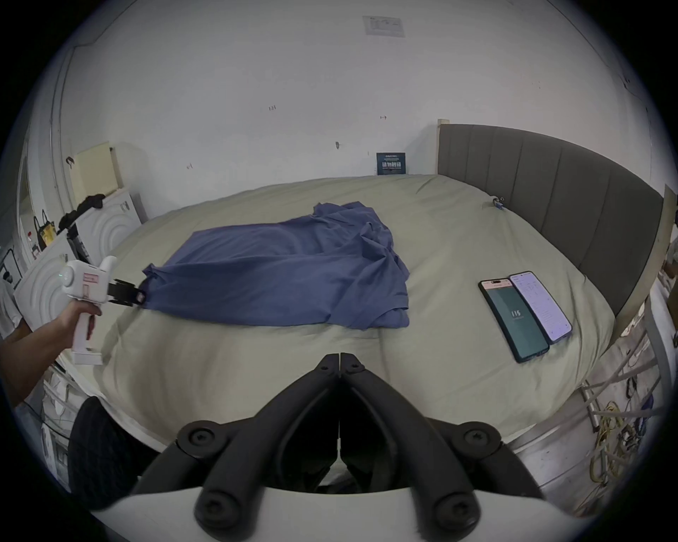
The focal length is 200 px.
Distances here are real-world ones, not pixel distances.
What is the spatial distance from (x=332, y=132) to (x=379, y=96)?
0.349 meters

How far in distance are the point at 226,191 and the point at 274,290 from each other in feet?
3.730

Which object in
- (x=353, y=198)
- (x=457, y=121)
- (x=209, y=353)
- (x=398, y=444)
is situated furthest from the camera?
(x=457, y=121)

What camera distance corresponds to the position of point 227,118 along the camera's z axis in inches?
32.46

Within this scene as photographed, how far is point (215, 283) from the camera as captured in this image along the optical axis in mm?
353

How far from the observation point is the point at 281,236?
46.4 cm

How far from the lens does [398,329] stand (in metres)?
0.262

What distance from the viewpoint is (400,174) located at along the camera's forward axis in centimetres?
98.4

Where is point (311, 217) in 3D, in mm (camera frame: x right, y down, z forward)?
(-69, -135, 486)

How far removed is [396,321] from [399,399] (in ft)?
0.675

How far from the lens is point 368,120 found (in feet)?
2.965

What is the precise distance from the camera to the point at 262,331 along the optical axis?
0.273 meters

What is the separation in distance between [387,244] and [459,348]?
0.784 feet

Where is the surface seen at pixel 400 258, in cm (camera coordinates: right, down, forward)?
(12.0, -2.6, 37.9)

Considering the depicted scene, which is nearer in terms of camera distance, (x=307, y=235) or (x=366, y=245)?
(x=366, y=245)

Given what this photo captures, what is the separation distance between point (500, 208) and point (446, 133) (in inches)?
23.39

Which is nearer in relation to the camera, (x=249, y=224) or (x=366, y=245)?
(x=366, y=245)

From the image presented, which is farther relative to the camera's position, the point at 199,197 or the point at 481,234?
the point at 199,197

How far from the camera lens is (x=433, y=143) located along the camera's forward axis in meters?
0.965

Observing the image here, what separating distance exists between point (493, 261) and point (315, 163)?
103.9cm

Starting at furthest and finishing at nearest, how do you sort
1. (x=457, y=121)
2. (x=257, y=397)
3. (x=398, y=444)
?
(x=457, y=121)
(x=257, y=397)
(x=398, y=444)

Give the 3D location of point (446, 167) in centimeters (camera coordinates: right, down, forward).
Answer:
(56.2, -54.5, 86.4)

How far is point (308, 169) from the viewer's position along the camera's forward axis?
42.13 inches
